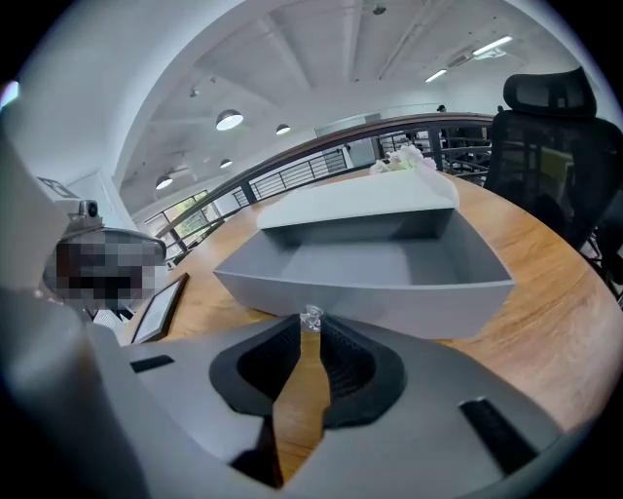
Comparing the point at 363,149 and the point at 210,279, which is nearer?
the point at 210,279

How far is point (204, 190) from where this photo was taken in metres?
5.810

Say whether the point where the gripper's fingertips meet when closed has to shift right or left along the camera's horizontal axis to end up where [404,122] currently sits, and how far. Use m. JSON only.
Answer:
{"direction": "right", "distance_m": 0.510}

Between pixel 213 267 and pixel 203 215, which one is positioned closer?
pixel 213 267

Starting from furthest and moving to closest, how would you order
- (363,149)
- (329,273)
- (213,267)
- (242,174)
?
(363,149) > (242,174) > (213,267) > (329,273)

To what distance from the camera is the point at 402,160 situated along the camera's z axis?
25.5 cm

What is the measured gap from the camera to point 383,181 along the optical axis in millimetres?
185

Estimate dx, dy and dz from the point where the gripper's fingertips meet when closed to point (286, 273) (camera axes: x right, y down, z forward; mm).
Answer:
(-28, -14, 96)

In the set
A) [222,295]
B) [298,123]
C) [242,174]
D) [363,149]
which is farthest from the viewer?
[363,149]

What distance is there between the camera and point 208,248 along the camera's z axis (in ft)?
1.583

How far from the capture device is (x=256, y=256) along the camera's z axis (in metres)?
0.203

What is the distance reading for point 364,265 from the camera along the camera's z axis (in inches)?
6.62

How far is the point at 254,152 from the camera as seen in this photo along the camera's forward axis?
222.49 inches

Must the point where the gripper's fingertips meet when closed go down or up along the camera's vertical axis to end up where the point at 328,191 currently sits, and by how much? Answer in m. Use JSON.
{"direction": "up", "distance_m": 0.139}

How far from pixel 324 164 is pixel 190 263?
664.9cm

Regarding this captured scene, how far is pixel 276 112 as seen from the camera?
4255 mm

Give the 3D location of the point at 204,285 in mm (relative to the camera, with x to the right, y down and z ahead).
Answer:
(-227, 84, 267)

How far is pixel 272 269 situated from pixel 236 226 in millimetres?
472

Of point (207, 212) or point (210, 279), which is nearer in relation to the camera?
point (210, 279)

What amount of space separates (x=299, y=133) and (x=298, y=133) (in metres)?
0.040

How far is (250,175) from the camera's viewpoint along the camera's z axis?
909mm

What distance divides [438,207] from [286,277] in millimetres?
189

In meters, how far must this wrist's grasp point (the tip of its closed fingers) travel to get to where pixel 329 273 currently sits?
0.079

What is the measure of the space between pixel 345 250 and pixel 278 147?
7.057 metres

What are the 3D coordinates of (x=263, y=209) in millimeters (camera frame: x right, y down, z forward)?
(-232, -175, 673)

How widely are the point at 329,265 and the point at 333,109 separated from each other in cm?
670.6

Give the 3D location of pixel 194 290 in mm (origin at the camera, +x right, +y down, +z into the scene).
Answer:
(-254, 98, 261)
